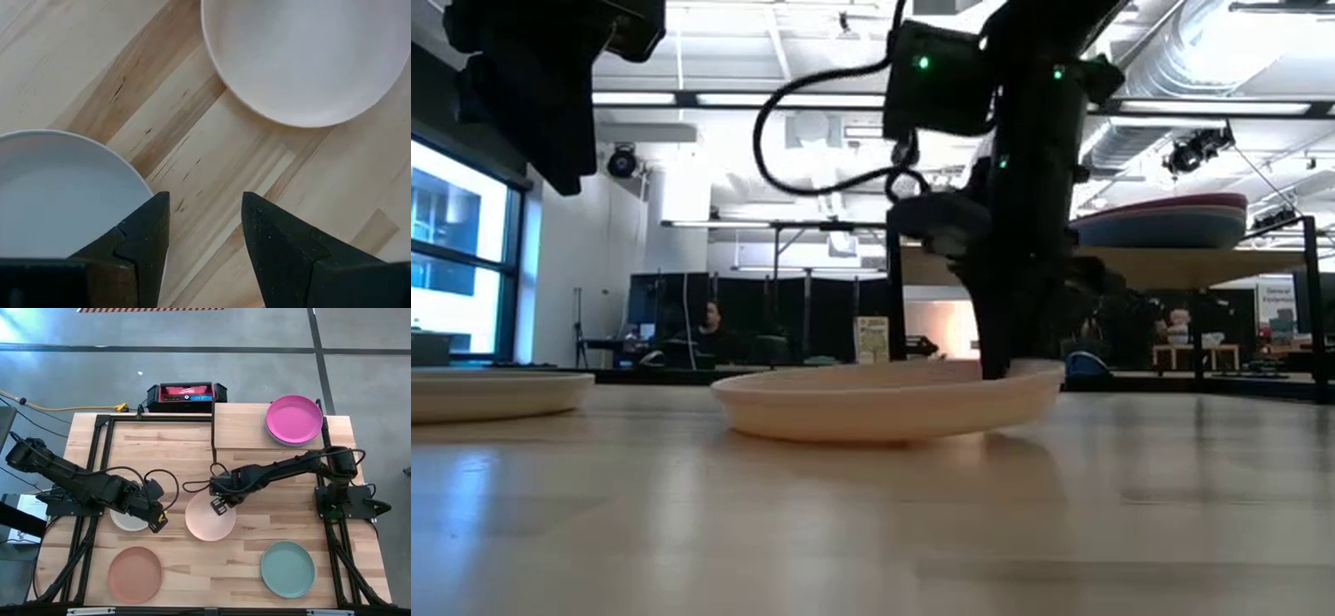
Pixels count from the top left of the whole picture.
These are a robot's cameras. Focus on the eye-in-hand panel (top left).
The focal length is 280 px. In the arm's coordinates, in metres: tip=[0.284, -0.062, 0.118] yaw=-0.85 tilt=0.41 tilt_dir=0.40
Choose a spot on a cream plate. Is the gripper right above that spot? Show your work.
Cream plate: at (20, 205)
Spot straight below the gripper: (176, 185)
Gap right in the picture ≈ -0.127 m
Gap up in the picture ≈ -0.015 m
Picture right, in the arm's axes = (cos(yaw), sin(yaw)) = (cos(-0.85), sin(-0.85)) = (0.660, -0.751)
Picture up, in the arm's axes = (-sin(yaw), cos(yaw)) = (0.751, 0.660)
Move = gap right × picture right + gap up × picture up = -0.127 × (0.660, -0.751) + (-0.015) × (0.751, 0.660) = (-0.095, 0.085) m
New position = tip + move = (0.284, -0.062) + (-0.095, 0.085) = (0.189, 0.023) m
Distance to move = √((-0.095)² + 0.085²) = 0.127 m
Lined up (within 0.02 m)? 0.127 ≥ 0.02, so no
